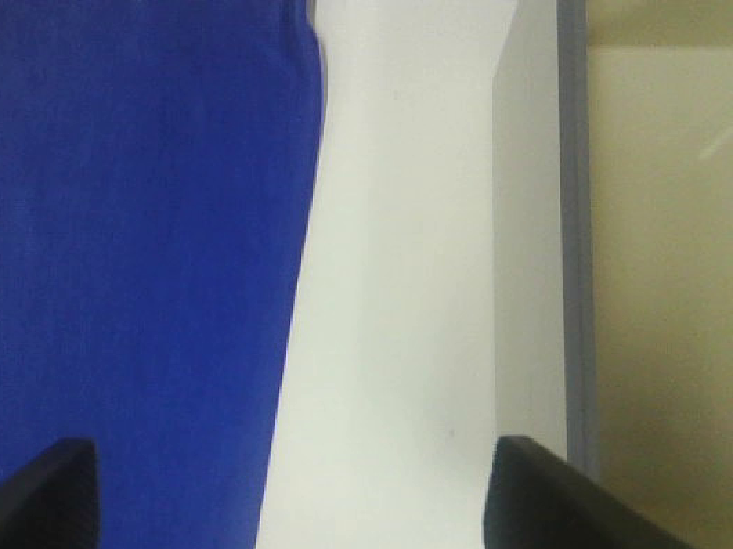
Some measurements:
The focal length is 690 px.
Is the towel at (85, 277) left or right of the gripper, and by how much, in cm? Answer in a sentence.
The horizontal offset in the image from the tool tip to the towel at (85, 277) is 13.2 centimetres to the left.
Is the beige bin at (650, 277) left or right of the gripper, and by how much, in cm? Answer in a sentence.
The horizontal offset in the image from the tool tip to the beige bin at (650, 277) is 23.4 centimetres to the right.
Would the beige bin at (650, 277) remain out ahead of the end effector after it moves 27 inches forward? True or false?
false
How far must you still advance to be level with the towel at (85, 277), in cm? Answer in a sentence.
The along-axis distance from the fingertips to the towel at (85, 277) works out to 34.9 centimetres.
